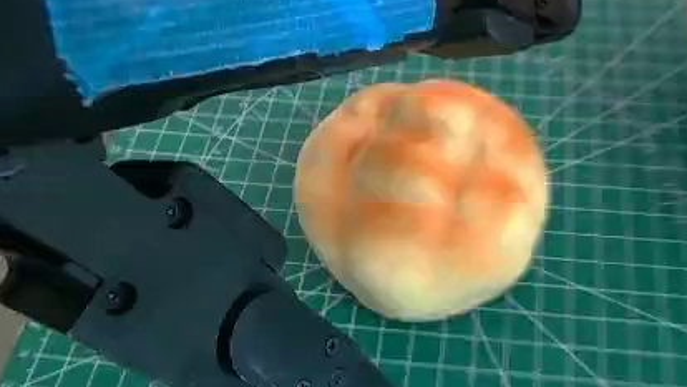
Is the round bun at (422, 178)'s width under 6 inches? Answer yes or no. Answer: yes
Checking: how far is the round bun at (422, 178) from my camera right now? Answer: 7.1 inches
